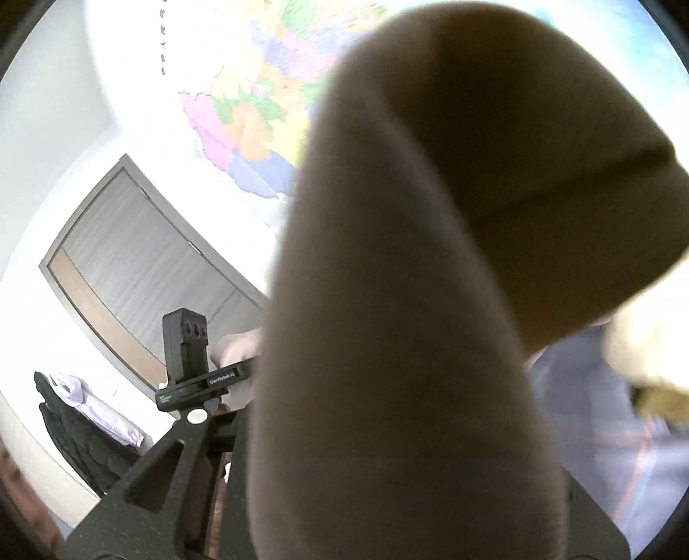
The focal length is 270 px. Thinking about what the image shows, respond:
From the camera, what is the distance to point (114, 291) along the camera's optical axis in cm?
124.1

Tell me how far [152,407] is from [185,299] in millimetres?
742

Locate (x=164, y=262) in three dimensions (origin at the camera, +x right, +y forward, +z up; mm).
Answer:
(-1104, 1391, 116)

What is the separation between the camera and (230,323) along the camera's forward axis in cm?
155.8

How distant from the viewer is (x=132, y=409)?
113.3 cm

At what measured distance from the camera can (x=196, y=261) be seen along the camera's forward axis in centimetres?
147.7

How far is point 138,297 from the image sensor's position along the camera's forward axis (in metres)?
1.314

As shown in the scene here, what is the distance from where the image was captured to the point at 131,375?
116.9 centimetres

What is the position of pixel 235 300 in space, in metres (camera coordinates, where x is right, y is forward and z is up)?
(-0.668, 1.589, -0.119)

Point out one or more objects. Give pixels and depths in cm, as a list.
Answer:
- grey door (142, 267): 133.2 cm

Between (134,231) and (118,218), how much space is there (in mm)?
167

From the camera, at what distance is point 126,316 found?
4.173ft

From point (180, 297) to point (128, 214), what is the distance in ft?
2.257

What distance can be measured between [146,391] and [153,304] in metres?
0.553

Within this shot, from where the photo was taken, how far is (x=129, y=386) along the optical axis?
1149 millimetres
